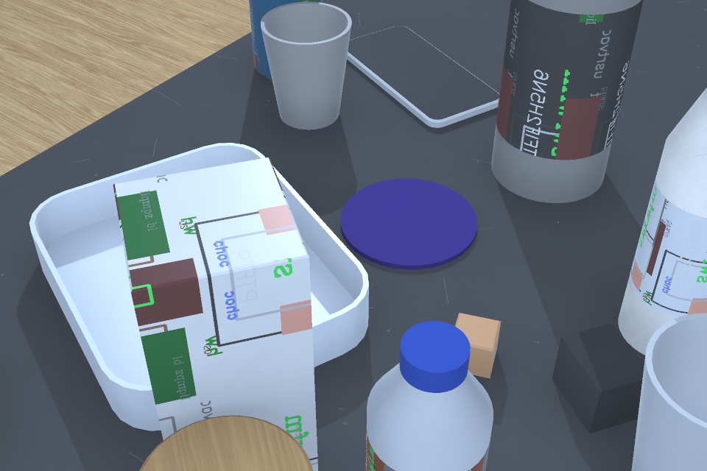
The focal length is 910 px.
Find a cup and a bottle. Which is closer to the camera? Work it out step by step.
Cup: pixel (307, 64), depth ≈ 71.6 cm
Bottle: pixel (429, 407), depth ≈ 39.3 cm
Compare the depths: 39.3 < 71.6
Answer: bottle
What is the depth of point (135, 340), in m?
0.579
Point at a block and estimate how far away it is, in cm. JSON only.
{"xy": [480, 342], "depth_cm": 54.6}
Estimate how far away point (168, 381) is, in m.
0.386
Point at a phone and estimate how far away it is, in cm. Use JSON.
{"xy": [421, 76], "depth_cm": 81.5}
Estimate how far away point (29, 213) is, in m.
0.681
